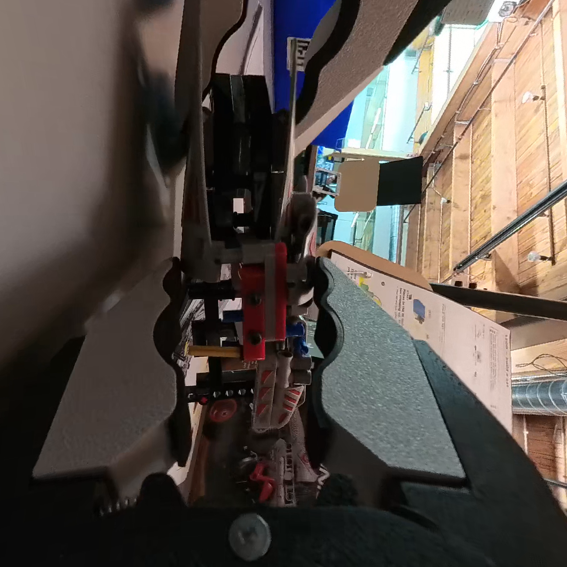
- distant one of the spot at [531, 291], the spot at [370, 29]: spot at [531, 291]
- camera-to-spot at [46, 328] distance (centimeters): 10
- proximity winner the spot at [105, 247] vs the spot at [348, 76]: spot at [105, 247]
